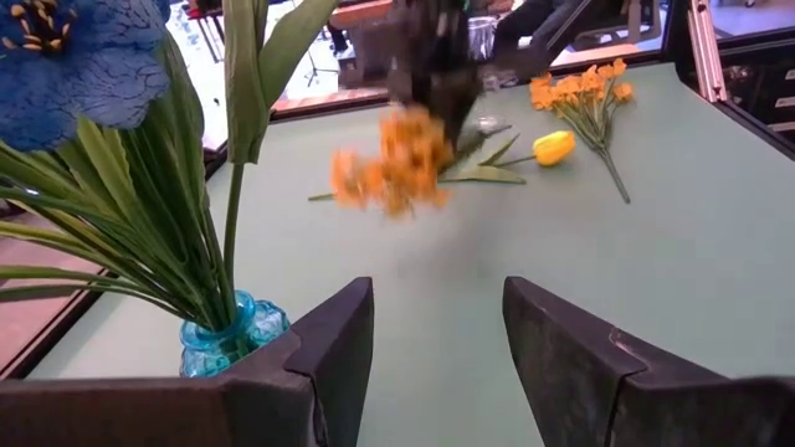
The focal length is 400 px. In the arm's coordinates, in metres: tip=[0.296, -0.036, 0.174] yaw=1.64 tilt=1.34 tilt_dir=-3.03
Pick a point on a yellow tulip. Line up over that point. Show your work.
Yellow tulip: pixel (553, 147)
Where the gripper would land: below the image
Gap right in the image ≈ 0.142 m
Gap up in the image ≈ 0.349 m
Image right, in the arm's axes = (cos(yaw), sin(yaw)) = (cos(1.64), sin(1.64)) = (-0.069, 0.998)
Image up, in the arm's axes = (-sin(yaw), cos(yaw)) = (-0.998, -0.069)
Move = gap right × image right + gap up × image up = 0.142 × (-0.069, 0.998) + 0.349 × (-0.998, -0.069) = (-0.358, 0.118) m
Target = tip + move = (0.296, -0.036) + (-0.358, 0.118) = (-0.062, 0.082) m
Length of the move = √((-0.358)² + 0.118²) = 0.377 m
Lined up before moving (within 0.02 m)? 0.377 ≥ 0.02, so no
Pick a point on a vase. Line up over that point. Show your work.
Vase: pixel (214, 349)
Where the gripper would land: below the image
Gap right in the image ≈ -0.108 m
Gap up in the image ≈ 0.043 m
Image right, in the arm's axes = (cos(yaw), sin(yaw)) = (cos(1.64), sin(1.64)) = (-0.069, 0.998)
Image up, in the arm's axes = (-sin(yaw), cos(yaw)) = (-0.998, -0.069)
Move = gap right × image right + gap up × image up = -0.108 × (-0.069, 0.998) + 0.043 × (-0.998, -0.069) = (-0.035, -0.111) m
Target = tip + move = (0.296, -0.036) + (-0.035, -0.111) = (0.261, -0.147) m
Length of the move = √((-0.035)² + (-0.111)²) = 0.116 m
Lined up before moving (within 0.02 m)? 0.116 ≥ 0.02, so no
